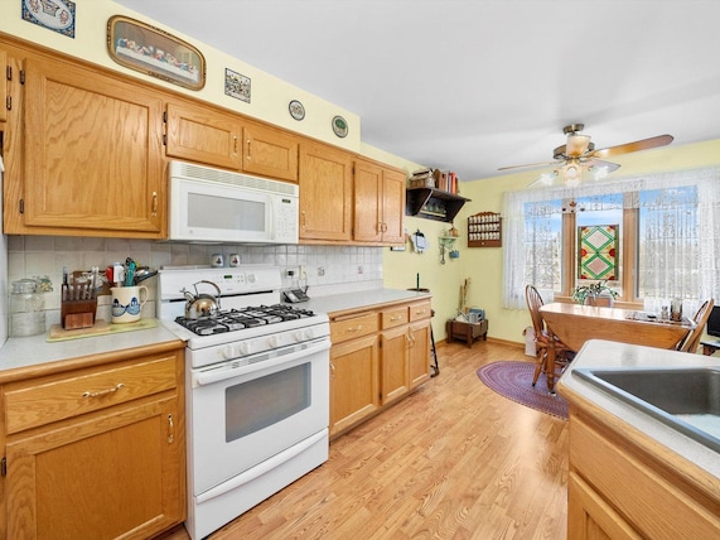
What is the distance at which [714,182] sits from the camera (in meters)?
3.16

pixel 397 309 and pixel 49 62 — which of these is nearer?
pixel 49 62

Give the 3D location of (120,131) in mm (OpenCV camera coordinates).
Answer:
(-1133, -653, 1512)

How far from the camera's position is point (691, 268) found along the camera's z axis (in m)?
3.29

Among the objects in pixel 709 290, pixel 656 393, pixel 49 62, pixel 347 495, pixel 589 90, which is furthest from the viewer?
pixel 709 290

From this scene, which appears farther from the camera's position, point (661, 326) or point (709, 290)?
point (709, 290)

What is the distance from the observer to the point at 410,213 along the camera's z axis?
12.7 ft

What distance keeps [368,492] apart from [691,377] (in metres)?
1.53

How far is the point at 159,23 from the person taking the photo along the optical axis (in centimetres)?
173

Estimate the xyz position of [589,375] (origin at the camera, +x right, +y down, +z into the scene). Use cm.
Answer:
(69, 32, 96)

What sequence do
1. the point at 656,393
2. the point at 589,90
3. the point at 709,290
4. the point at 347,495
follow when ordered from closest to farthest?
the point at 656,393
the point at 347,495
the point at 589,90
the point at 709,290

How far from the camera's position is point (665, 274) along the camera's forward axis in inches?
135

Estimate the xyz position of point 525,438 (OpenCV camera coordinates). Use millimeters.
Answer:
(1181, 1204, 2294)

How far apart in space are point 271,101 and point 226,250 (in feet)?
3.57

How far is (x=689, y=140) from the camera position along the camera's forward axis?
3200 mm

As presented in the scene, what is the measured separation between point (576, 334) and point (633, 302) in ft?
4.94

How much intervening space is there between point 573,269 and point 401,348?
2892 mm

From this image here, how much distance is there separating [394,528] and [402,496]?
0.70 feet

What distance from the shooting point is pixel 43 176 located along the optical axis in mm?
1335

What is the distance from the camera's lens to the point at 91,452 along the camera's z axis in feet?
3.98

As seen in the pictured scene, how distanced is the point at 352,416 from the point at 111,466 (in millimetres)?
1399

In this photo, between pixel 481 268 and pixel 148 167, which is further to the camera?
pixel 481 268

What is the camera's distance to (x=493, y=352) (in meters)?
4.30
